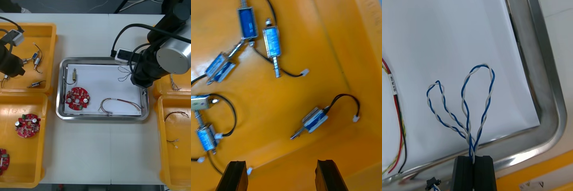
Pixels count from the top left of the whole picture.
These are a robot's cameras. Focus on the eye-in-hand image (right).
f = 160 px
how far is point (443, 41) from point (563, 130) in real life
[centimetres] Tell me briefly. Around 16.6cm.
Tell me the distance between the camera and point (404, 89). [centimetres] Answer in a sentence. I'd estimate 17.7cm.
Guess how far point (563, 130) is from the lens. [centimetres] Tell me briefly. Around 17.8cm.
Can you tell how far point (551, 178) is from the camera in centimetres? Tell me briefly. Estimated at 19.1cm.
